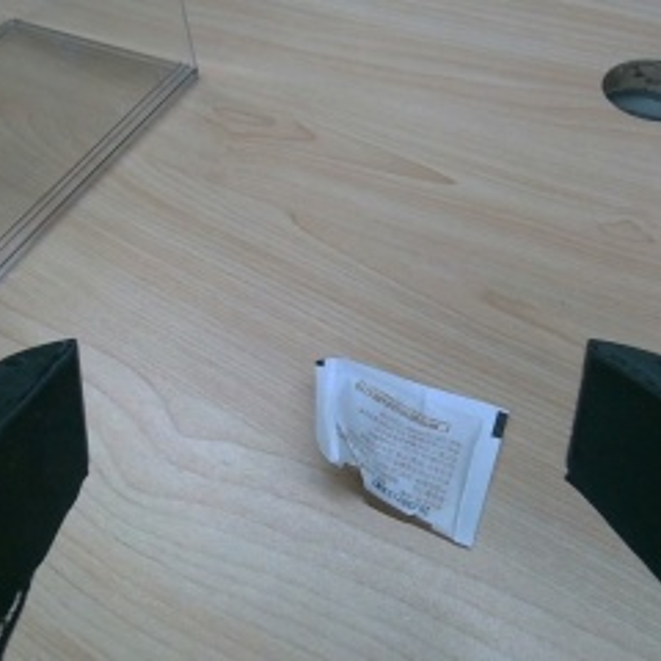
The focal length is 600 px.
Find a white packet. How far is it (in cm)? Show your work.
Location: (406, 431)
Endpoints: (317, 424), (488, 478)
Apparent size = √((488 - 317)² + (478 - 424)²) = 179 px
Actual size ≈ 5.9 cm
Depth = focal length × actual size / apparent size = 600 × 5.9 / 179 = 19.8 cm
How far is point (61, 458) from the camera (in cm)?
8.8
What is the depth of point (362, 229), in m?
0.260
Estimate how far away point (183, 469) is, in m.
0.208
